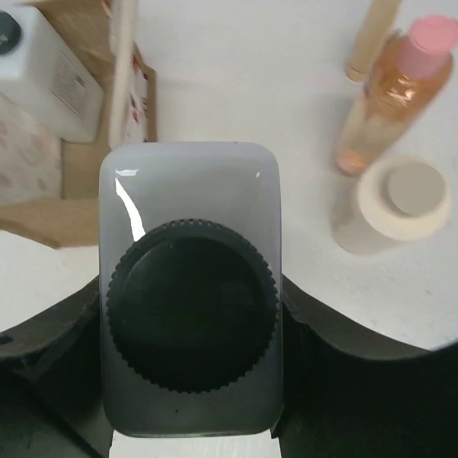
Between the dark round cap at column 0, row 32 and the orange-pink bottle at column 411, row 70, the one that comes first in depth is the orange-pink bottle.
The width across the orange-pink bottle at column 411, row 70 works out to 0.048 m.
The vector from the white bottle at column 29, row 62 to the orange-pink bottle at column 411, row 70 has a length of 0.310 m.
